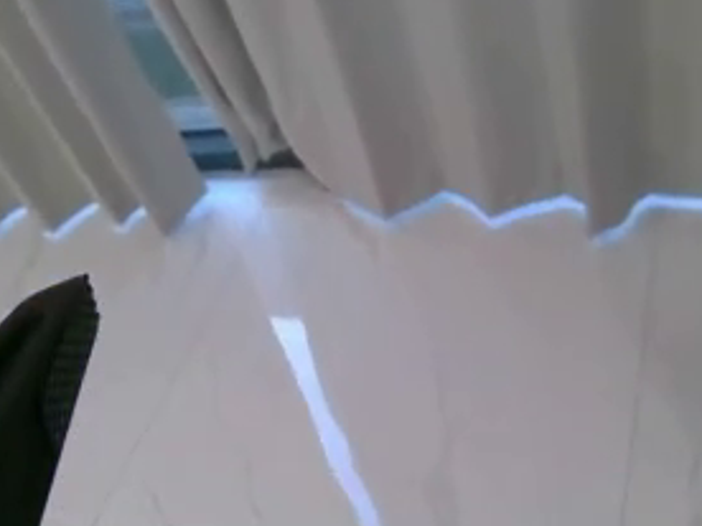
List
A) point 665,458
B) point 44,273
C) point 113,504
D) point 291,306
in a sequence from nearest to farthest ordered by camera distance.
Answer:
point 665,458
point 113,504
point 291,306
point 44,273

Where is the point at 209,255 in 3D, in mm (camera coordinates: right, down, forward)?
(-289, -13, 1705)

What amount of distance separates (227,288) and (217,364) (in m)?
0.190

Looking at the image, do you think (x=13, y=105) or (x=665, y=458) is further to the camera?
(x=13, y=105)

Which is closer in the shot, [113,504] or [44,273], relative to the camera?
[113,504]

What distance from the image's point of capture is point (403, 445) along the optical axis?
4.129 ft

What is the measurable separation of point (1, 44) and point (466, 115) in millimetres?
889

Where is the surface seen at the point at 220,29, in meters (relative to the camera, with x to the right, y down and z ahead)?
(-0.241, -0.430, 1.558)

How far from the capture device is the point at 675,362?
123.8 cm

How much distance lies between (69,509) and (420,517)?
590mm

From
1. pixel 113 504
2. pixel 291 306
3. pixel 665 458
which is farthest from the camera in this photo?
pixel 291 306

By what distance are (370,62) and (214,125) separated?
50.9cm

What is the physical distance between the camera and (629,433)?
1170 mm

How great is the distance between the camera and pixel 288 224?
1.703 metres

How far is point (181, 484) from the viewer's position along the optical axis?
4.317 feet

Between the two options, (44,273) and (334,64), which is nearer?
(334,64)

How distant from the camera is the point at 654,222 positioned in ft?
4.729

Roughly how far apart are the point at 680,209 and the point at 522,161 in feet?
0.932

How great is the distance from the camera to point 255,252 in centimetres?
167.3

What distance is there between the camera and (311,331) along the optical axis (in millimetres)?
1479

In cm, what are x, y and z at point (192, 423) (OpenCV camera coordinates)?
(-27.2, 27.7, 140.3)

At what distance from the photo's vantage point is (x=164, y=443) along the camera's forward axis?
138.7 cm

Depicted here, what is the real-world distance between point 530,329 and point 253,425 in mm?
485
